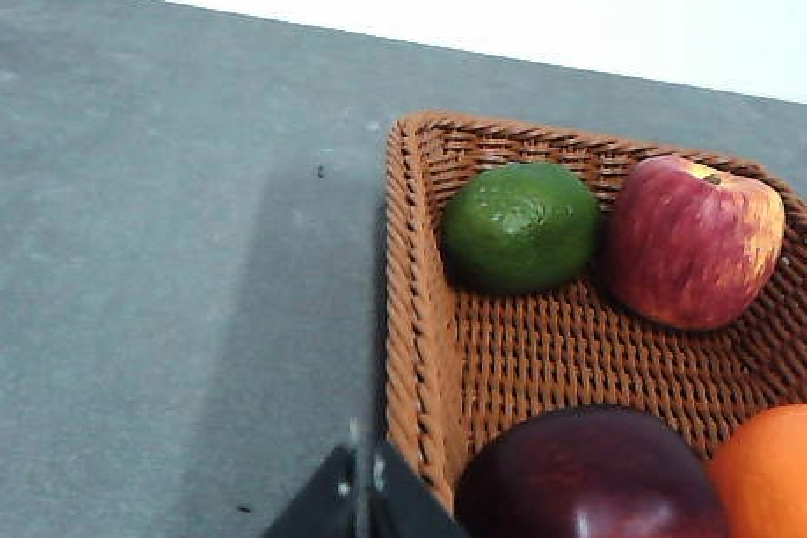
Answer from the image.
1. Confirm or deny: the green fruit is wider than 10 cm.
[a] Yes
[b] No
[b]
